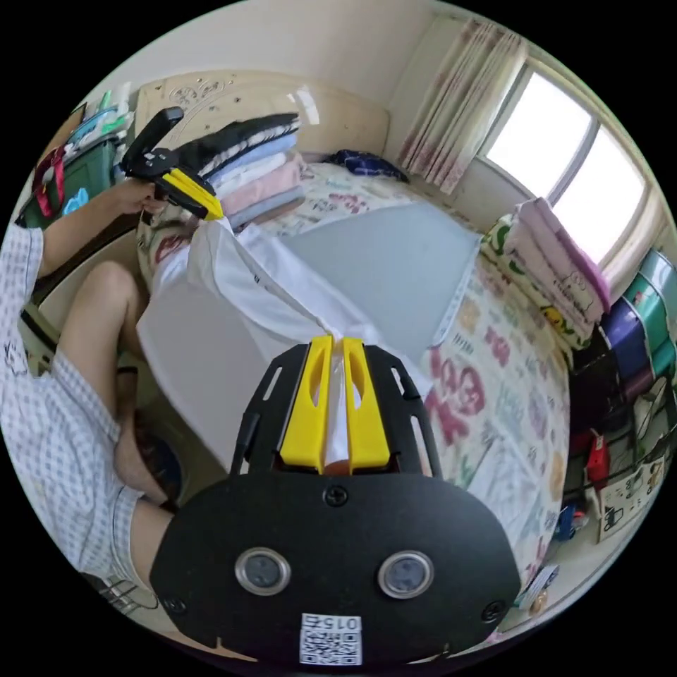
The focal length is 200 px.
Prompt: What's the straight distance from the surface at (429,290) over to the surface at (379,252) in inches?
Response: 12.2 in

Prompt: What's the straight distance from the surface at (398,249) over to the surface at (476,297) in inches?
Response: 22.0 in

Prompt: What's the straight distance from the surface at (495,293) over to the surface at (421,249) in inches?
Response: 26.6 in

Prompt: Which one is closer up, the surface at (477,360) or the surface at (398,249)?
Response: The surface at (477,360)

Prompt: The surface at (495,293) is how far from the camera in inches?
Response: 44.6 in

